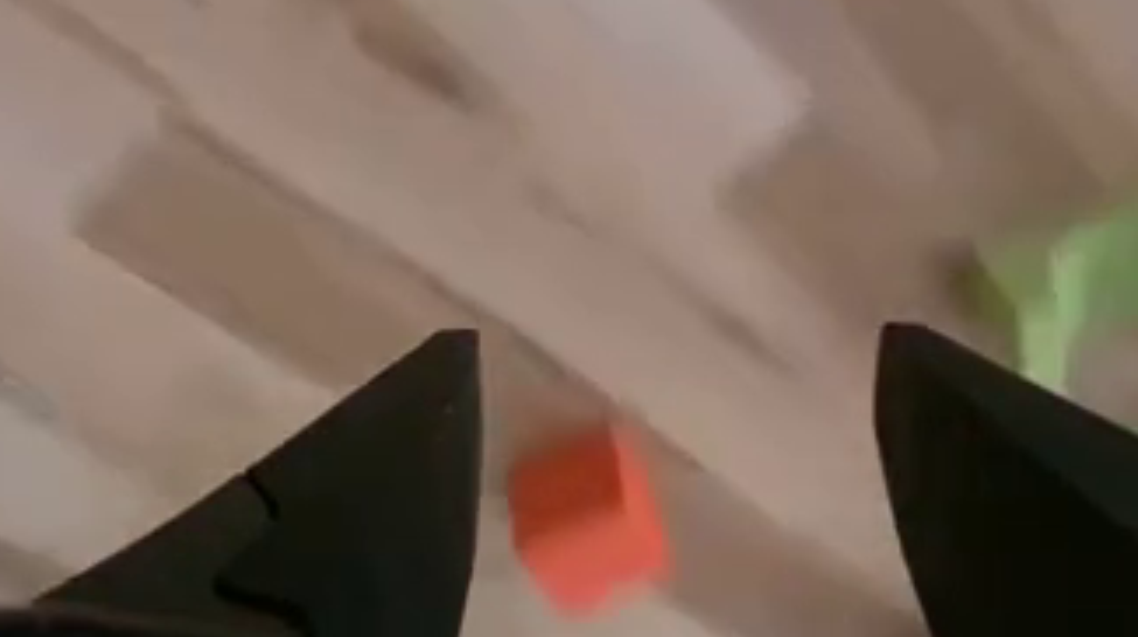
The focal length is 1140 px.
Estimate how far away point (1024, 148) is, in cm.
26.7
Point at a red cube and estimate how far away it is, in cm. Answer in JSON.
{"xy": [590, 516], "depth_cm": 27.0}
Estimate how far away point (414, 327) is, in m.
0.269
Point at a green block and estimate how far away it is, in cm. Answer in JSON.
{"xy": [1132, 278], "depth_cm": 28.9}
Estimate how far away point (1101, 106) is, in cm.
26.4
